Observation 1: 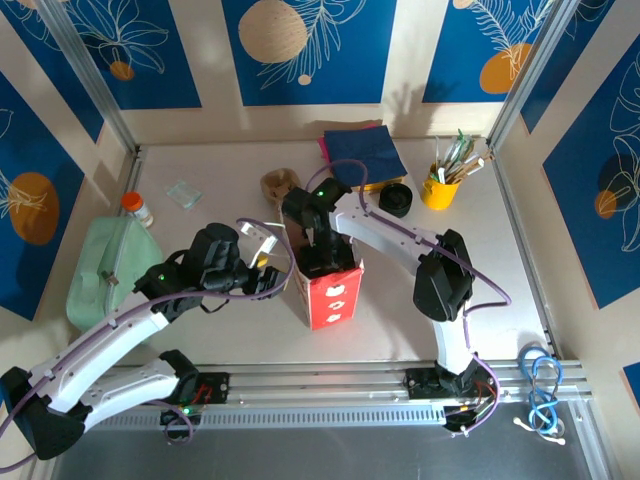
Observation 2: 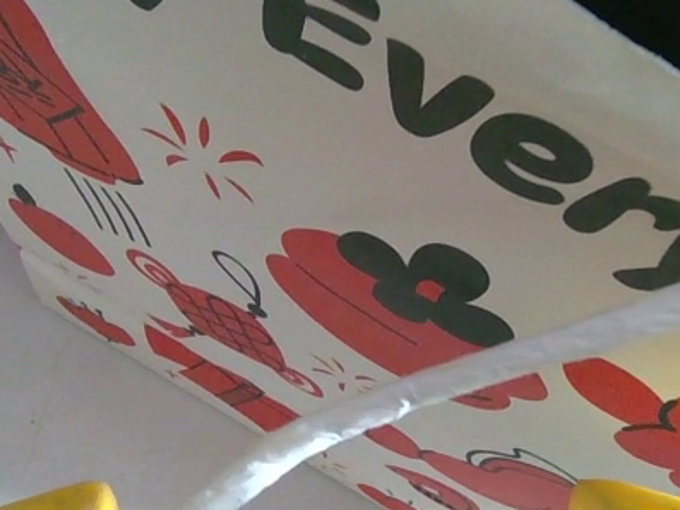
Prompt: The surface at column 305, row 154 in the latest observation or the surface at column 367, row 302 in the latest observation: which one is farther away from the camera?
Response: The surface at column 367, row 302 in the latest observation.

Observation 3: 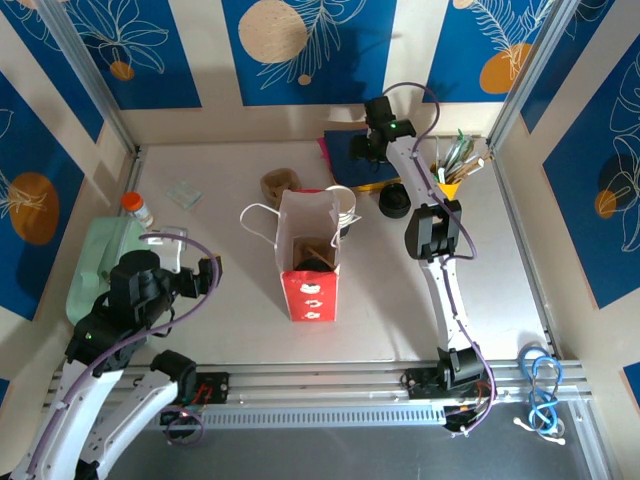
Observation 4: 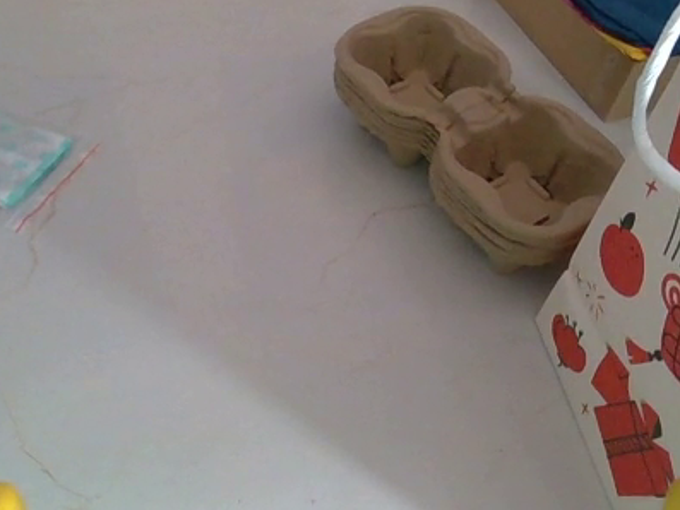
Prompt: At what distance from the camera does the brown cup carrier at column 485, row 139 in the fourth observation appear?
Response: Approximately 42.5 cm.

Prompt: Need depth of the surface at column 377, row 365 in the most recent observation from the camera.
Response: Approximately 39.3 cm.

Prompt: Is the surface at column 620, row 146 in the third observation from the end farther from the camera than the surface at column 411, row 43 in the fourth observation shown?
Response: No.

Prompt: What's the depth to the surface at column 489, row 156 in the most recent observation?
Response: Approximately 43.5 cm.

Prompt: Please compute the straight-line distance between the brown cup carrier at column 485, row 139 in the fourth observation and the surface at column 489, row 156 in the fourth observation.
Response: Approximately 1.4 cm.

